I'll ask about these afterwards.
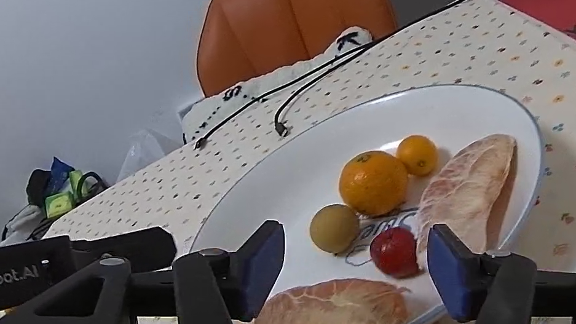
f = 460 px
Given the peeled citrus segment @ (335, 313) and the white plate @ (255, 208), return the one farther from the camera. The white plate.
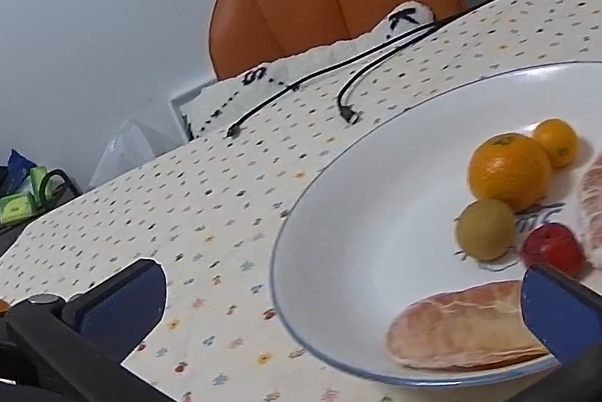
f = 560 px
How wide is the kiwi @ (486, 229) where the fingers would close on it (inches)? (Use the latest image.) Roughly 1.1 inches.
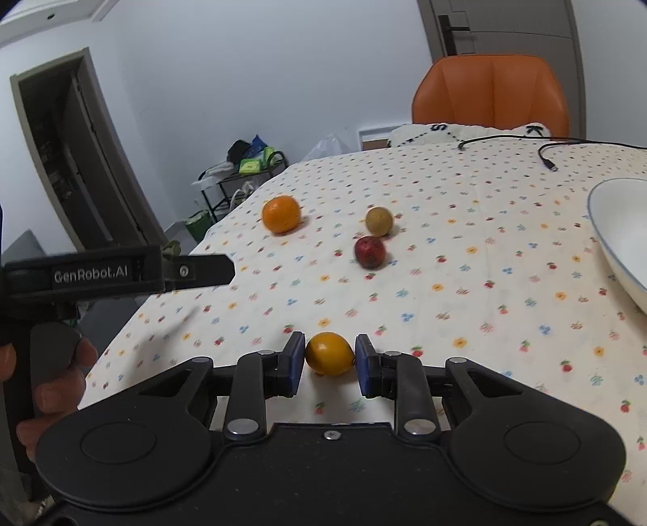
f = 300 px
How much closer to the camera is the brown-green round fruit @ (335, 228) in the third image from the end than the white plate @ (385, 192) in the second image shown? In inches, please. 2.5 inches.
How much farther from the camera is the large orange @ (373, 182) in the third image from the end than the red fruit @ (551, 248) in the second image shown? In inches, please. 2.0 inches.
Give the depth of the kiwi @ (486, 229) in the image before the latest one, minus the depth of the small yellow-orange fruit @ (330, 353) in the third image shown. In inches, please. 3.7 inches.
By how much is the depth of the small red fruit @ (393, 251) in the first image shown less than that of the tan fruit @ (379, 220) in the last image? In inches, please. 2.0 inches.
